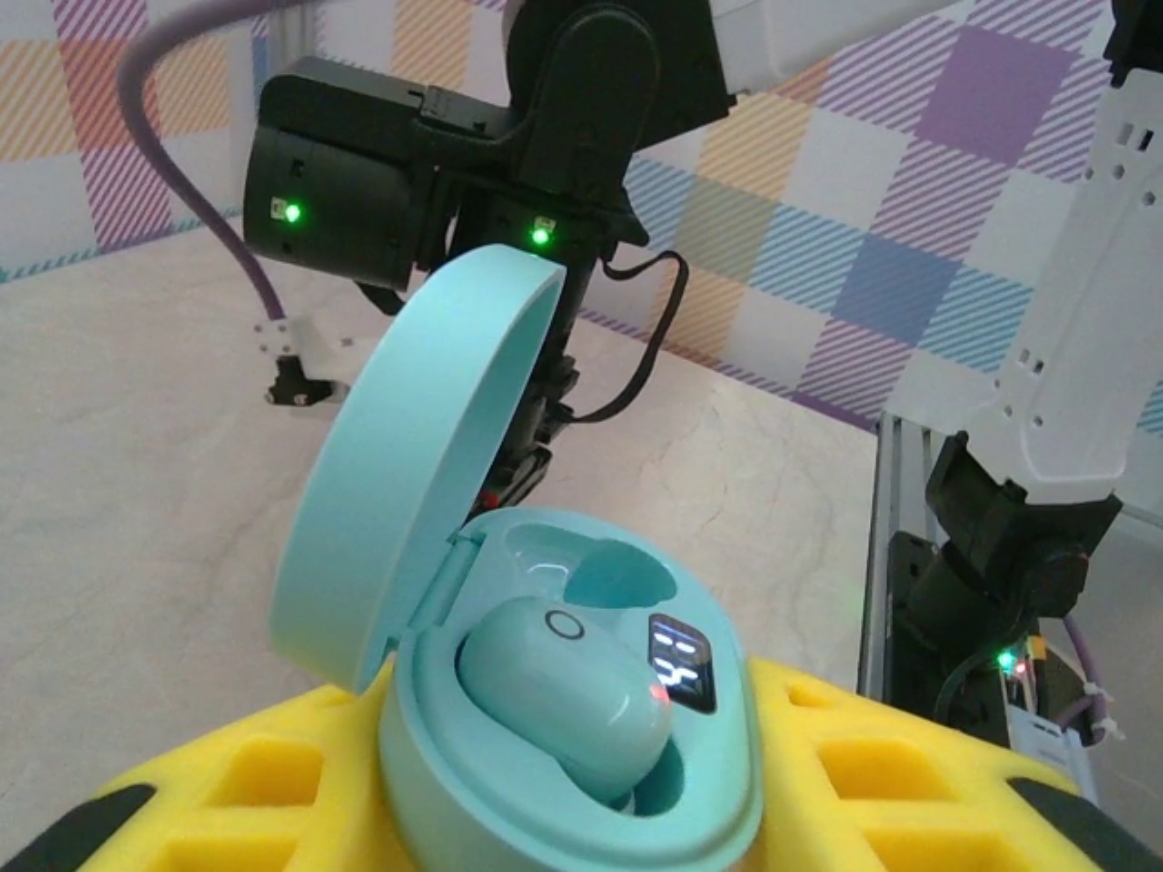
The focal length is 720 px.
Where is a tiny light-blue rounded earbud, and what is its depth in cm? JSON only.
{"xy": [547, 673], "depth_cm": 6.3}
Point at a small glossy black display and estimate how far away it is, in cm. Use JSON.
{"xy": [680, 649], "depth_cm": 8.2}
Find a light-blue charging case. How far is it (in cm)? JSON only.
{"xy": [386, 571], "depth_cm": 5.8}
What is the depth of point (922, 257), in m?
0.658
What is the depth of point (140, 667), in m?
0.336
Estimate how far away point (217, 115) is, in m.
0.747
